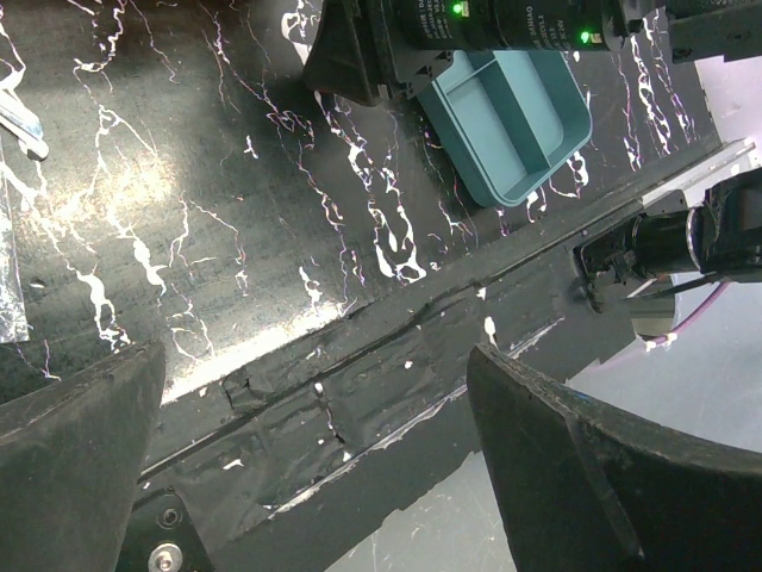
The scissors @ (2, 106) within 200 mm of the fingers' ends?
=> no
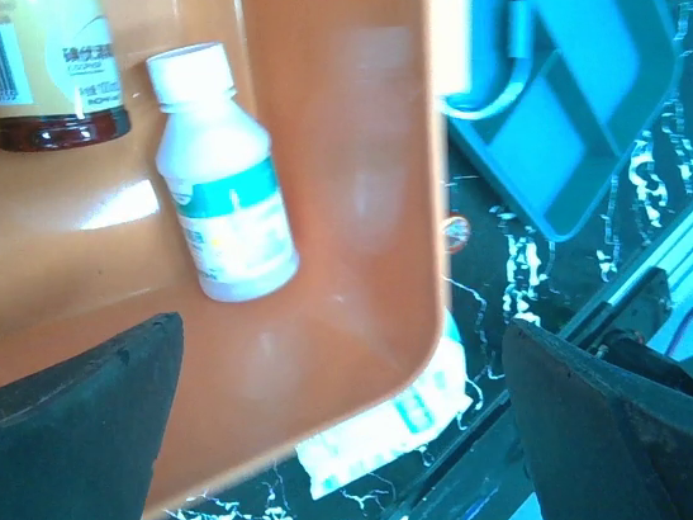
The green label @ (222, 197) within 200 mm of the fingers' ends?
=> yes
